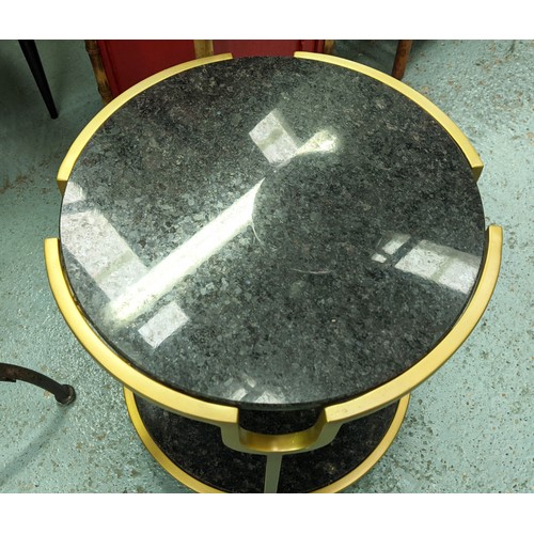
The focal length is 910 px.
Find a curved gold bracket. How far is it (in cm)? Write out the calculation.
Pixel: (228, 411)
Edge pixels: (106, 370), (458, 347)
Size in the image = √((458 - 106)² + (370 - 347)²) = 353 px
Real size ≈ 43.2 cm
Depth = focal length · real size / size in the image = 910 · 43.2 / 353 = 111.4 cm
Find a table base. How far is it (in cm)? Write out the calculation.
Pixel: (249, 470)
Edge pixels: (144, 444), (381, 455)
Size in the image = √((381 - 144)² + (455 - 444)²) = 237 px
Real size ≈ 36.6 cm
Depth = focal length · real size / size in the image = 910 · 36.6 / 237 = 140.5 cm
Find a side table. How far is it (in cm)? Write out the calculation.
Pixel: (272, 264)
Edge pixels: (224, 491), (314, 56)
Size in the image = √((314 - 224)² + (491 - 56)²) = 444 px
Real size ≈ 58.4 cm
Depth = focal length · real size / size in the image = 910 · 58.4 / 444 = 119.7 cm
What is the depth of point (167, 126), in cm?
127.9
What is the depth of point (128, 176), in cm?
123.3
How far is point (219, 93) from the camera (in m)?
1.32
